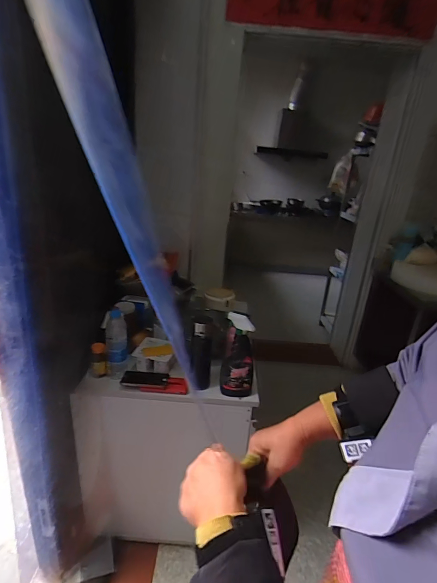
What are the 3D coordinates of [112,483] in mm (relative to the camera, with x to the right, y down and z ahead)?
(-353, 640, 1092)

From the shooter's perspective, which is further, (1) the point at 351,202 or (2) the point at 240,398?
(1) the point at 351,202

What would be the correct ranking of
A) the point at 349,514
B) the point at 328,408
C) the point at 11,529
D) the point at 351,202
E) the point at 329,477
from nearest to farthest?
the point at 349,514, the point at 328,408, the point at 11,529, the point at 329,477, the point at 351,202

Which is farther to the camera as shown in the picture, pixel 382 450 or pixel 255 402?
pixel 255 402

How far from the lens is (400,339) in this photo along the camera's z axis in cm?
220.6

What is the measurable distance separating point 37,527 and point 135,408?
1.465ft

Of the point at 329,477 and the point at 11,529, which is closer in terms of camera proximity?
the point at 11,529

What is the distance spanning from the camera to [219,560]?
30.5 centimetres

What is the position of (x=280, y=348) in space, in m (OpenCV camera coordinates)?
(0.484, 0.446, 2.568)

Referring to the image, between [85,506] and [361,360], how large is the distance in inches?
78.54

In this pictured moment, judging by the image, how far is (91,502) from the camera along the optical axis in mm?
1091

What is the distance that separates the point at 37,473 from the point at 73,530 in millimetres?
349

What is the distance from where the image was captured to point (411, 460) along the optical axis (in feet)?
0.91

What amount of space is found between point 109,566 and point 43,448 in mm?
573

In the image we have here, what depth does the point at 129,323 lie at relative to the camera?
1170mm

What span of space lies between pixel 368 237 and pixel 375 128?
795 mm

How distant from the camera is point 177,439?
107.1 cm

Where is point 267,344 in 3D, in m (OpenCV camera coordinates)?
(0.386, 0.412, 2.569)

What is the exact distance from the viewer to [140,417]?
102.5cm

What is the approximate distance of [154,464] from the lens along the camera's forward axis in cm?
109.3

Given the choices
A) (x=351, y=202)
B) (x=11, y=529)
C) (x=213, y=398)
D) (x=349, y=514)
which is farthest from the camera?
(x=351, y=202)

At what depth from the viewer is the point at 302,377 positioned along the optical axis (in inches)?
102.45
